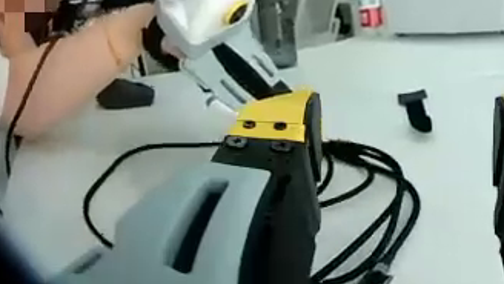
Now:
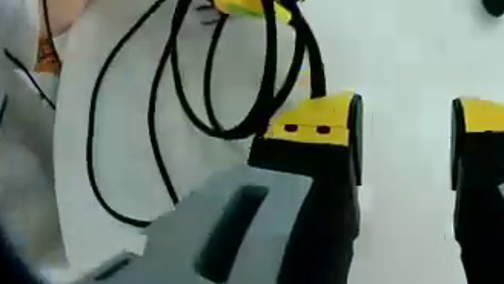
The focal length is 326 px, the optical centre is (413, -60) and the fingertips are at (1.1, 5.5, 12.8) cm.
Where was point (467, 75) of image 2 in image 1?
[419, 169]
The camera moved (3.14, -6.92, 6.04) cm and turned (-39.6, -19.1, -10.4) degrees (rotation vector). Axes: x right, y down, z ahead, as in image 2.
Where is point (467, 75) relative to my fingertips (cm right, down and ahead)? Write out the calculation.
Match in image 1: (419, 169)
Lens distortion: too large to triangulate
Depth by eye ≈ 18.3 cm
Right of the camera ≈ 3.3 cm
Down from the camera ≈ 8.2 cm
From the fingertips = (right, down, depth) - fingertips = (3.3, 8.2, 18.3) - (1.1, 5.5, 12.8) = (2.2, 2.7, 5.5) cm
Between the fingers? no
